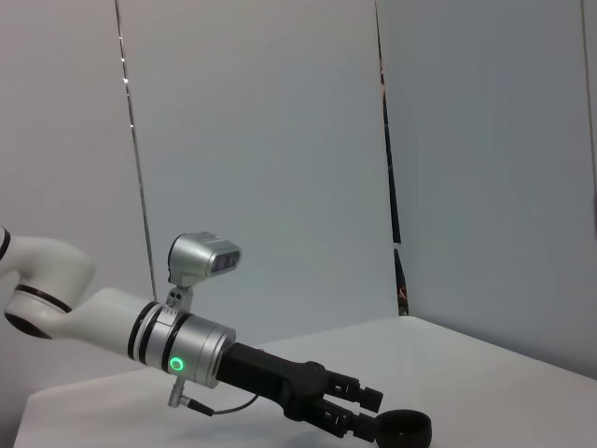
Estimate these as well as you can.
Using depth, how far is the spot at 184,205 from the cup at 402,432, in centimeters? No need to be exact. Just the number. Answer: 48
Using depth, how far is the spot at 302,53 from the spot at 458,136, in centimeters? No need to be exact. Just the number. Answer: 27
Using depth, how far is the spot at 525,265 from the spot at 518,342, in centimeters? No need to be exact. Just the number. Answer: 11
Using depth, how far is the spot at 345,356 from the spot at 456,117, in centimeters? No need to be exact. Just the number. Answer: 37
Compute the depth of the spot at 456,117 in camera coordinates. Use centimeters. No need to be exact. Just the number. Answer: 79
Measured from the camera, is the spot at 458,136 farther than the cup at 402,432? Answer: yep
